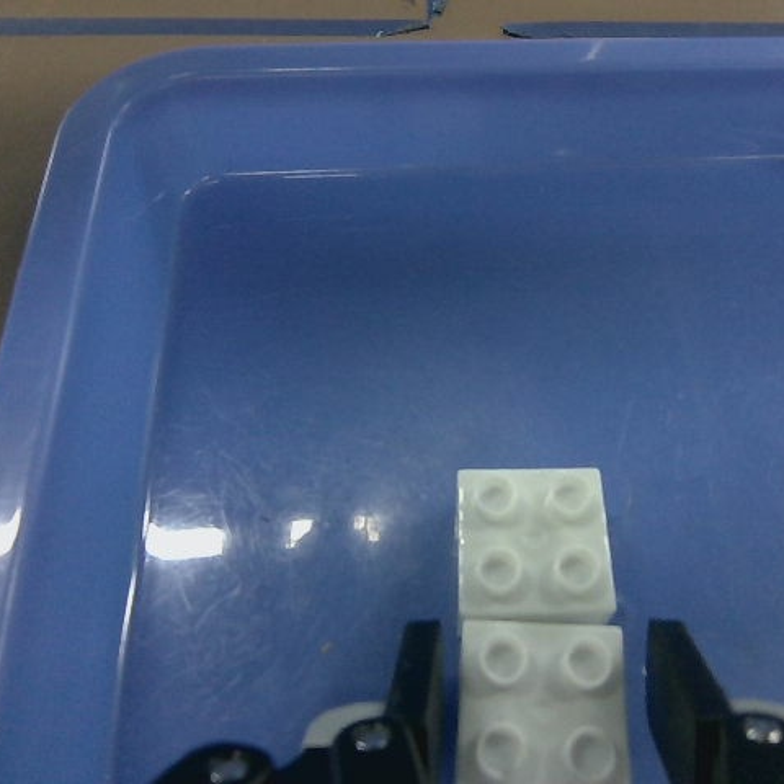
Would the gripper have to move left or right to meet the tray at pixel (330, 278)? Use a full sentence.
To bring the tool in line with the tray at pixel (330, 278), nudge it left.
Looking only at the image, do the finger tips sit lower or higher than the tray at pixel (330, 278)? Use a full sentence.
In the image, the finger tips appear lower than the tray at pixel (330, 278).
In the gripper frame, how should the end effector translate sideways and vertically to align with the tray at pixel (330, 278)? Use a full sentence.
The alignment correction needed for the tray at pixel (330, 278) in the gripper's own frame is 5.8 centimeters left and 8.6 centimeters up.
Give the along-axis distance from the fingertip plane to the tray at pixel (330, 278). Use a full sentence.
Moving straight along its axis, the tool tip reaches the level of the tray at pixel (330, 278) after 6.5 centimeters.
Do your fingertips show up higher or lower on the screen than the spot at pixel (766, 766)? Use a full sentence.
In the image, the fingertips appear higher than the spot at pixel (766, 766).
